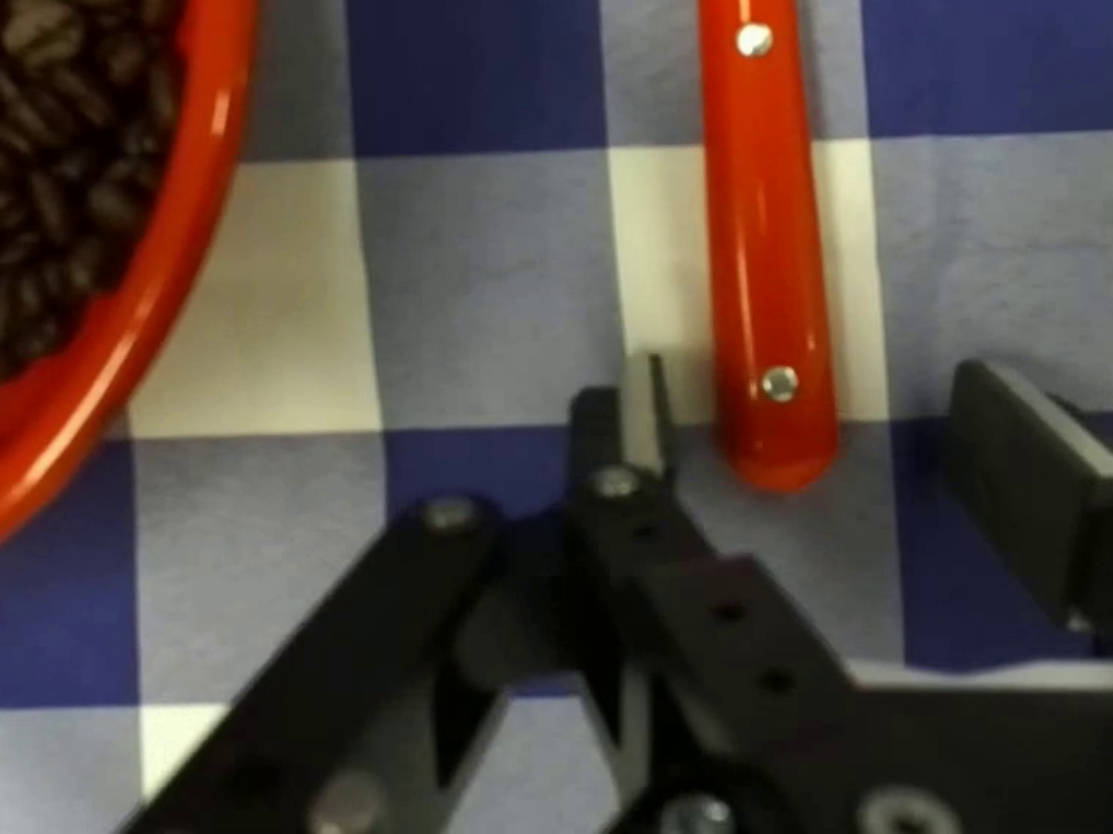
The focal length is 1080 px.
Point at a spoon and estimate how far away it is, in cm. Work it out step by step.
Location: (760, 175)
Endpoints: (705, 139), (809, 131)
Span in pixels = √((809 − 705)² + (139 − 131)²) = 104 px
Actual span ≈ 1.5 cm
Depth = focal length × actual span / span in pixels = 1080 × 1.5 / 104 = 15.6 cm
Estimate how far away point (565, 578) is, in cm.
11.6
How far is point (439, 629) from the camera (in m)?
0.098
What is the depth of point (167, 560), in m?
0.173
